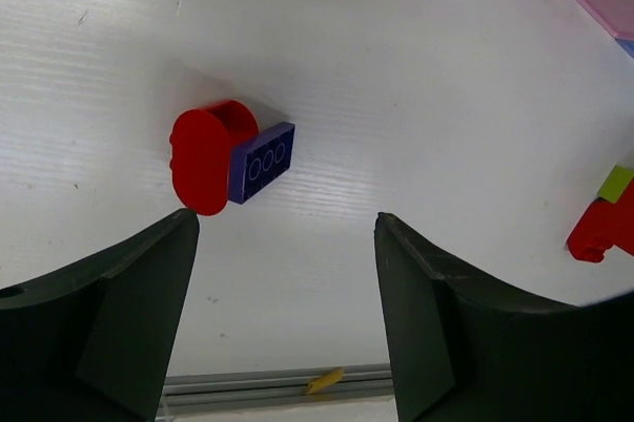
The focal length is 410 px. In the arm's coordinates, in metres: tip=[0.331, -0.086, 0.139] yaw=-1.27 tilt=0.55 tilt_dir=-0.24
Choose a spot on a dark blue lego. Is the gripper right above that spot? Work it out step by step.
Dark blue lego: pixel (261, 159)
Spot straight below the gripper: (242, 147)
Error right in the picture ~ 0.013 m
Error up in the picture ~ -0.013 m
Picture right, in the arm's axes = (cos(yaw), sin(yaw)) = (cos(-1.27), sin(-1.27)) = (0.296, -0.955)
Picture up, in the arm's axes = (-sin(yaw), cos(yaw)) = (0.955, 0.296)
Move = error right * picture right + error up * picture up = 0.013 * (0.296, -0.955) + (-0.013) * (0.955, 0.296) = (-0.009, -0.016) m
New position = tip + move = (0.331, -0.086) + (-0.009, -0.016) = (0.322, -0.102) m
Distance to move = sqrt((-0.009)**2 + (-0.016)**2) = 0.018 m
Lined up (within 0.02 m)? 0.018 < 0.02, so yes
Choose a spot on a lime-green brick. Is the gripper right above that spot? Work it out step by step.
Lime-green brick: pixel (614, 186)
Spot straight below the gripper: (242, 147)
Error right in the picture ~ 0.348 m
Error up in the picture ~ -0.087 m
Picture right, in the arm's axes = (cos(yaw), sin(yaw)) = (cos(-1.27), sin(-1.27)) = (0.296, -0.955)
Picture up, in the arm's axes = (-sin(yaw), cos(yaw)) = (0.955, 0.296)
Move = error right * picture right + error up * picture up = 0.348 * (0.296, -0.955) + (-0.087) * (0.955, 0.296) = (0.020, -0.358) m
New position = tip + move = (0.331, -0.086) + (0.020, -0.358) = (0.351, -0.444) m
Distance to move = sqrt(0.020**2 + (-0.358)**2) = 0.359 m
Lined up (within 0.02 m)? 0.359 >= 0.02, so no
